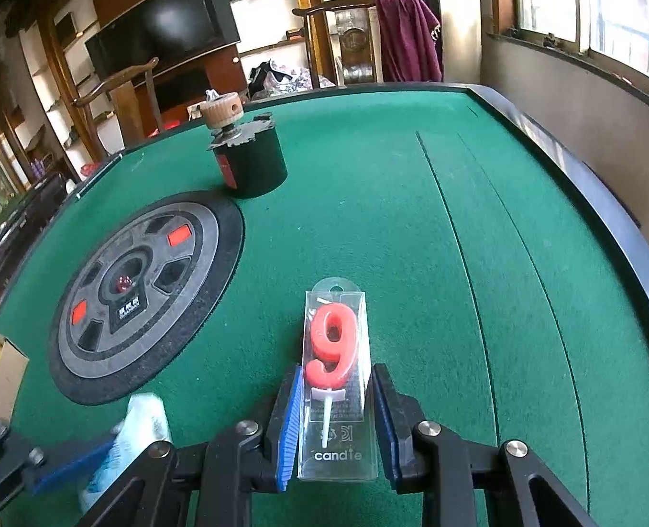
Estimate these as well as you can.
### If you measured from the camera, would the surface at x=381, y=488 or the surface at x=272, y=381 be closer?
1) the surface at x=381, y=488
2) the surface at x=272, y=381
1

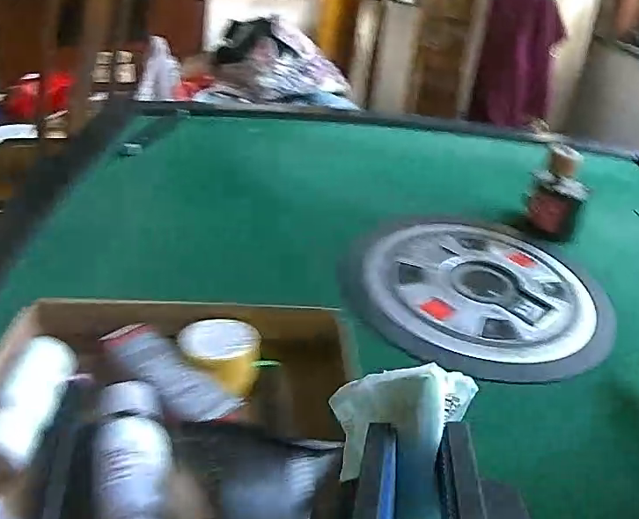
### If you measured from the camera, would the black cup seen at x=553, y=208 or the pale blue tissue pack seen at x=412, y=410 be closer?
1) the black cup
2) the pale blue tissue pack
2

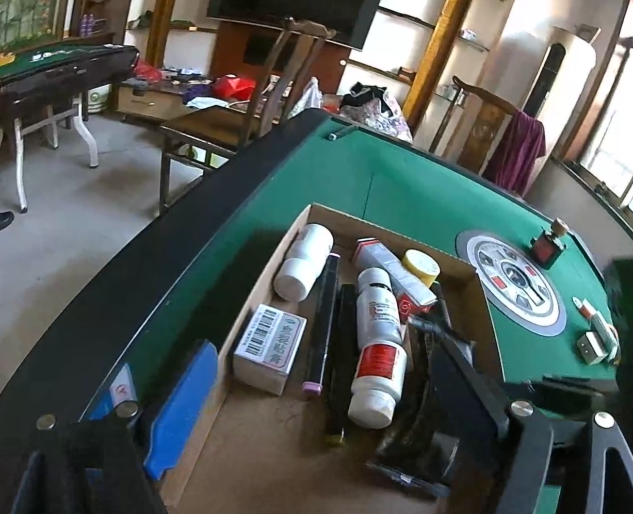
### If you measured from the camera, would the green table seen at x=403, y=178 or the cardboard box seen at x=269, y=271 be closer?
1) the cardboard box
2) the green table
1

